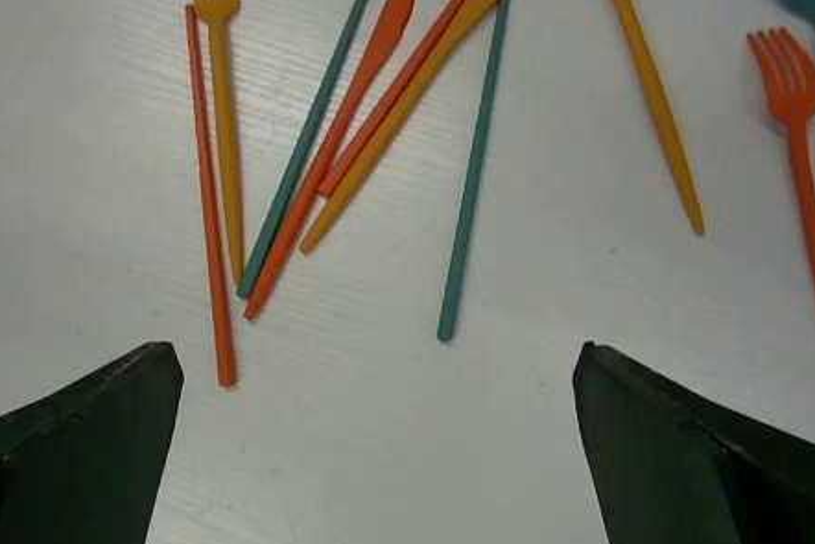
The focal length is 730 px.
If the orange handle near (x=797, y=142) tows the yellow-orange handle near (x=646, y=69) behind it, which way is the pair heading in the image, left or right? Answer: right
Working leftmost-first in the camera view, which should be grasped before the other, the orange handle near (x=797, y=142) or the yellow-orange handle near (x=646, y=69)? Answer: the yellow-orange handle
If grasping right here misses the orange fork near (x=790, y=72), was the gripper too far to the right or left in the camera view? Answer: left
